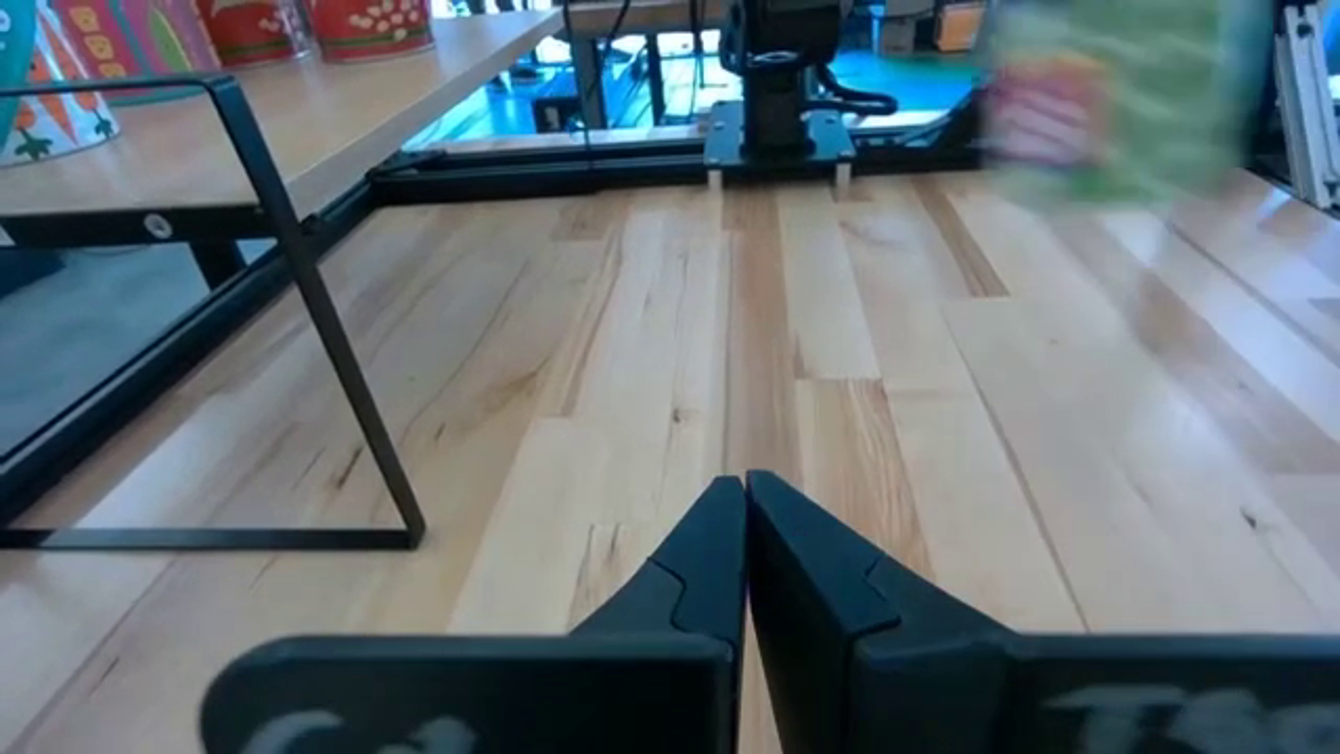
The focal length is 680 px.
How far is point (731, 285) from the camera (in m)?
0.446
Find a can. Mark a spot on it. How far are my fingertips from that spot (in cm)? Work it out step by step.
Where the fingertips would meet: pixel (739, 503), depth ≈ 11.0 cm
Can: pixel (369, 30), depth ≈ 37.6 cm
Ahead = object depth − fingertip depth = 37.6 − 11.0 = 26.6 cm
Right of the fingertips ≈ -18.2 cm
Down from the fingertips ≈ -21.7 cm
Straight-line distance = √(ahead² + right² + down²) = √(26.6² + (-18.2)² + (-21.7)²) = 38.9 cm
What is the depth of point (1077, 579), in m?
0.247
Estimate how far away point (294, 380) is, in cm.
39.6
